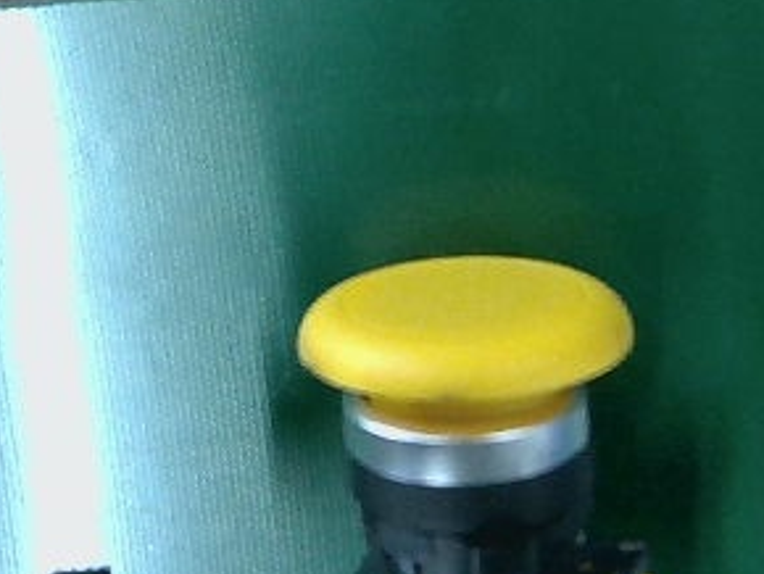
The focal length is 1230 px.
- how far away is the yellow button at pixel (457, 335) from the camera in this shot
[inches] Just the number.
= 5.7
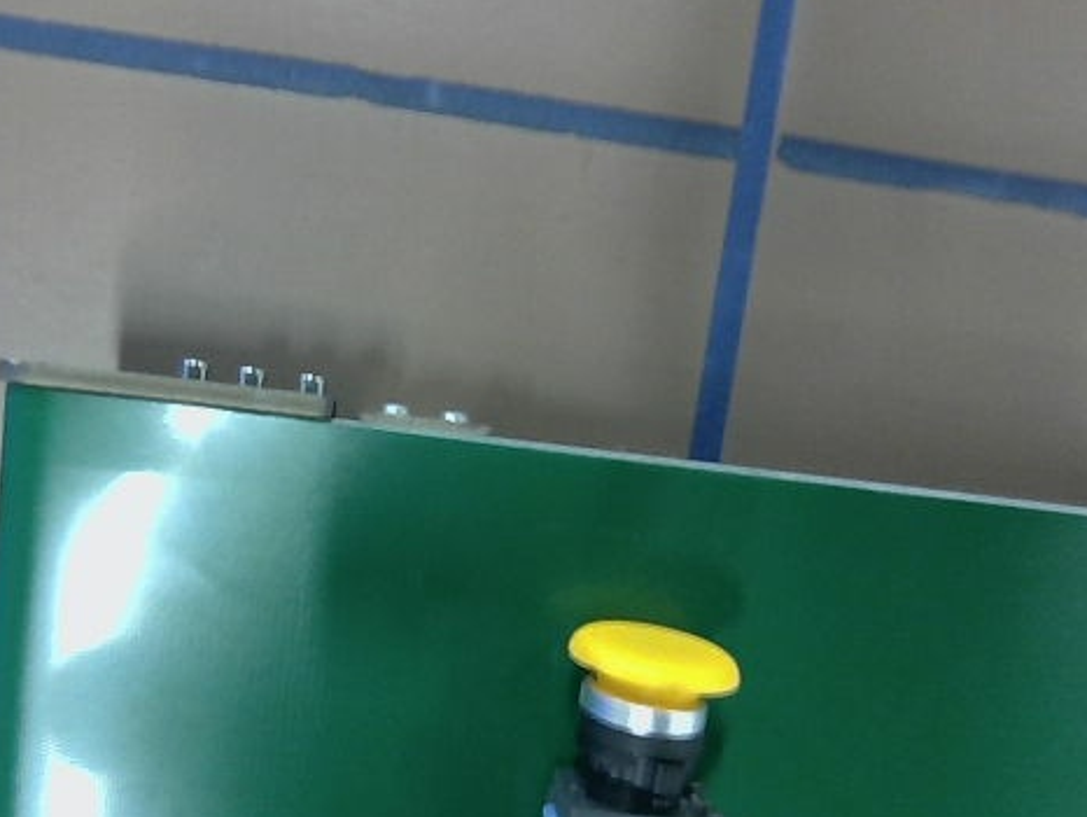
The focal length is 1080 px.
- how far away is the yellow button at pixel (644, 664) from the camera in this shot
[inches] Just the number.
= 10.1
